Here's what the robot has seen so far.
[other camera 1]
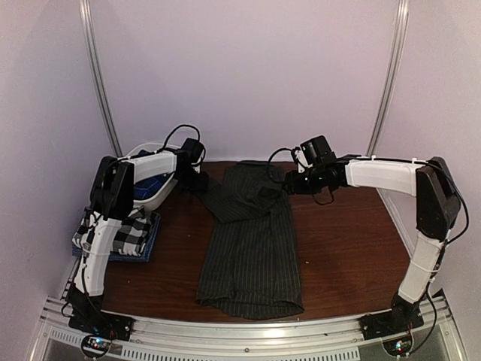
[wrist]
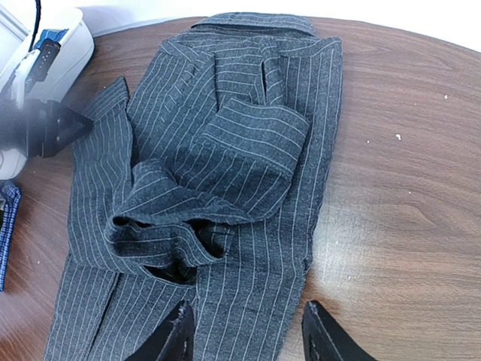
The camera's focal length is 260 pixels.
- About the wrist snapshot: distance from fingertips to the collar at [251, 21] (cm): 30.6
